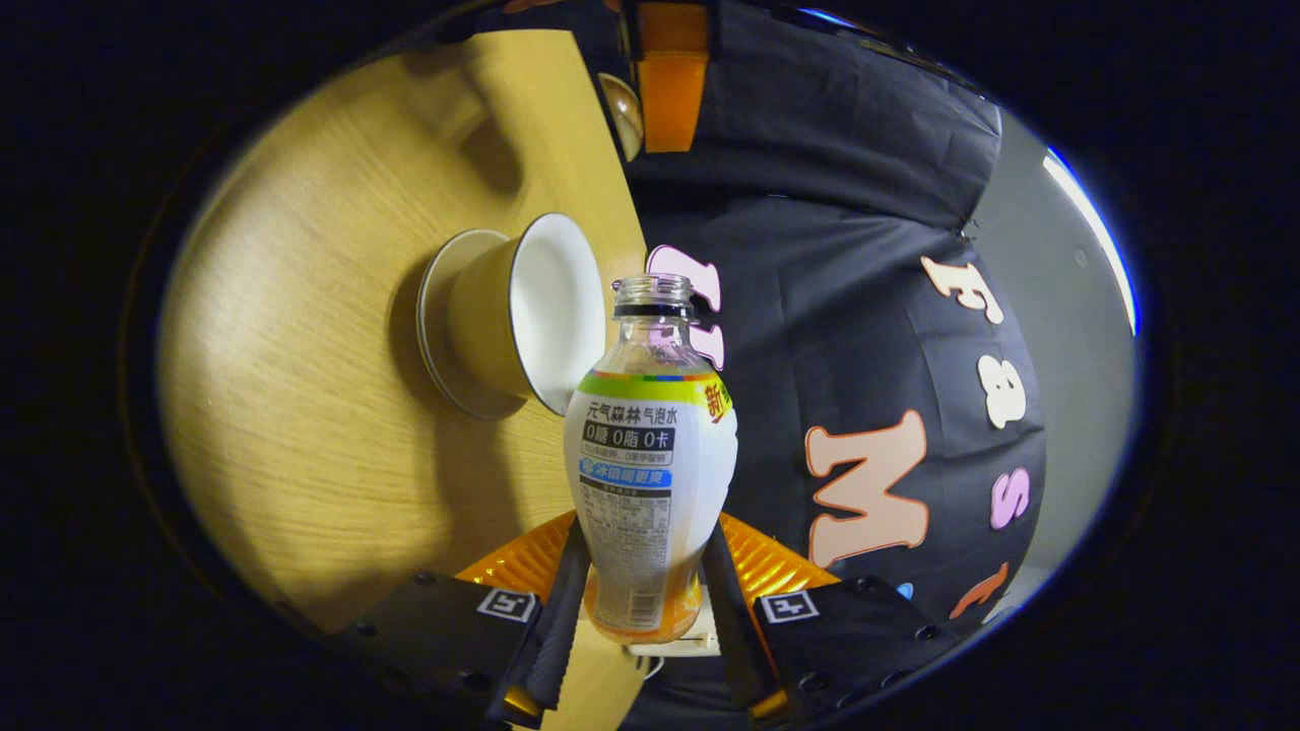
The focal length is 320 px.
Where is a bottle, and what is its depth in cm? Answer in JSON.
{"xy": [650, 458], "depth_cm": 8.9}
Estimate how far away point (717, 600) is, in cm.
7.8
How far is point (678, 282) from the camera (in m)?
0.108
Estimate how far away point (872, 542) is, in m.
0.510
